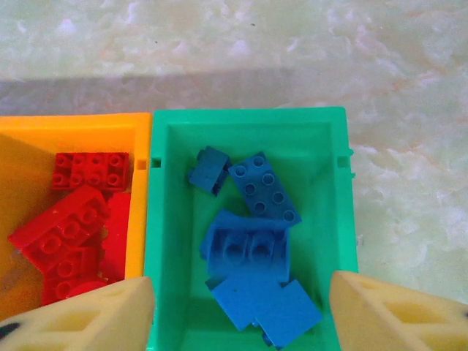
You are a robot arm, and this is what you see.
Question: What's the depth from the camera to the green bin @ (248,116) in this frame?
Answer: 17.6 centimetres

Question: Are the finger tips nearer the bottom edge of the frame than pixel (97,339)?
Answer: no

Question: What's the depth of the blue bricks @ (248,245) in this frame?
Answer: 20.0 centimetres

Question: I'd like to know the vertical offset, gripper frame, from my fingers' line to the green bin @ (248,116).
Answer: up: 3.2 centimetres

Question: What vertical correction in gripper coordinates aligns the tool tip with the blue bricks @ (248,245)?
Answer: down: 5.6 centimetres

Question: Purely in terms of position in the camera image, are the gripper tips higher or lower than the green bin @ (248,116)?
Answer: lower

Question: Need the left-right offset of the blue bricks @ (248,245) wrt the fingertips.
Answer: right: 0.7 centimetres

